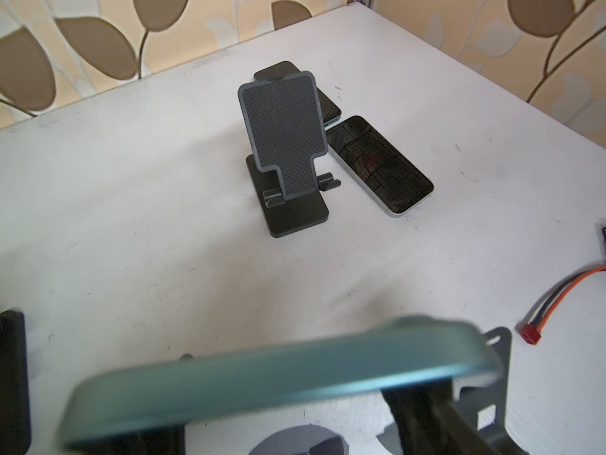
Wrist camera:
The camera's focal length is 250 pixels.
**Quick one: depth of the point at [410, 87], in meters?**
I'd estimate 0.411 meters.

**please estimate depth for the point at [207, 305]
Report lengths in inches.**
Close to 9.4 inches.

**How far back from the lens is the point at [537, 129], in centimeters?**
The point at [537, 129] sits about 37.4 centimeters away.

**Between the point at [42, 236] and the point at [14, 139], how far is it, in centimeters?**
About 16.9 centimeters, straight-line.

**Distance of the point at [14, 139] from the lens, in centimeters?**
That's 32.4 centimeters.

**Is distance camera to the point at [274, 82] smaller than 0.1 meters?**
no

